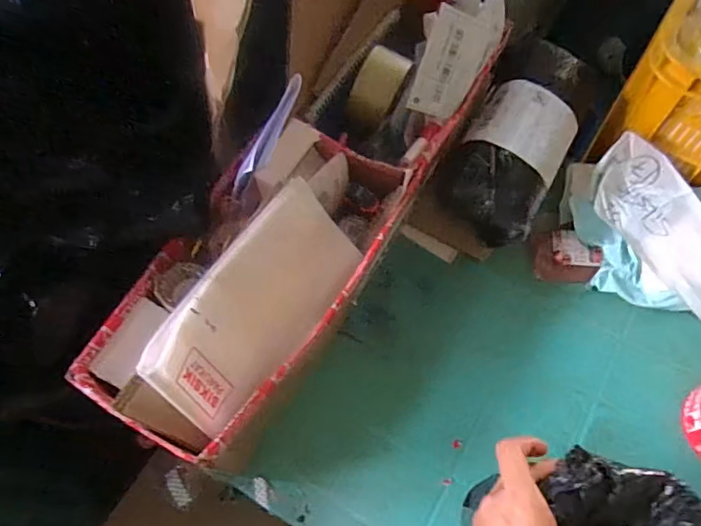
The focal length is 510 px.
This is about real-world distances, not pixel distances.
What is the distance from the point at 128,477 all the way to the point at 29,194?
0.422 metres

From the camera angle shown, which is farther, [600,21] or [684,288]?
[600,21]

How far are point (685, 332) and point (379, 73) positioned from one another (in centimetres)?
48.9

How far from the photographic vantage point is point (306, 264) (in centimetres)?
52.1

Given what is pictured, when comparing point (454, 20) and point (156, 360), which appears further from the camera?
point (454, 20)

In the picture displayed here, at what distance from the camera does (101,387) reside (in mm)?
469

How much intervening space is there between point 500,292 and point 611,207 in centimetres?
17.3

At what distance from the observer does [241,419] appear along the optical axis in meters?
0.448

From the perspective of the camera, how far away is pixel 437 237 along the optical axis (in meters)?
0.688

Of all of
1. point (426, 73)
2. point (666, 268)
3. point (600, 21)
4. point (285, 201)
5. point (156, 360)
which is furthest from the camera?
point (600, 21)

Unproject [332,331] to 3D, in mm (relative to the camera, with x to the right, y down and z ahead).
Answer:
(-22, 85, 626)

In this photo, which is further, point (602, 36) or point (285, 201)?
point (602, 36)

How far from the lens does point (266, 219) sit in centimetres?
48.5

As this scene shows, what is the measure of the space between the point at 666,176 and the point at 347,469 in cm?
53.0

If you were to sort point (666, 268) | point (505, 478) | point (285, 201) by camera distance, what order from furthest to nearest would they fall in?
1. point (666, 268)
2. point (285, 201)
3. point (505, 478)

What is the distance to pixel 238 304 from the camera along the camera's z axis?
18.80 inches

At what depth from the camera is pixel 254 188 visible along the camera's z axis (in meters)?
0.541

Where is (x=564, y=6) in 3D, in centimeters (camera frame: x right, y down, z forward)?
(55.6, -66.1, 137.3)

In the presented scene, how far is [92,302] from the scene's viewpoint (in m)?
0.550

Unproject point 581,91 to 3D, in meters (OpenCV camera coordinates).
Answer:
(0.757, -0.555, 1.706)

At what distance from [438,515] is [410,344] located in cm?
19.9

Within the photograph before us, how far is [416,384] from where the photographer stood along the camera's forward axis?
2.013 feet

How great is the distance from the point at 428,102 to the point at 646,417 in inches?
17.25
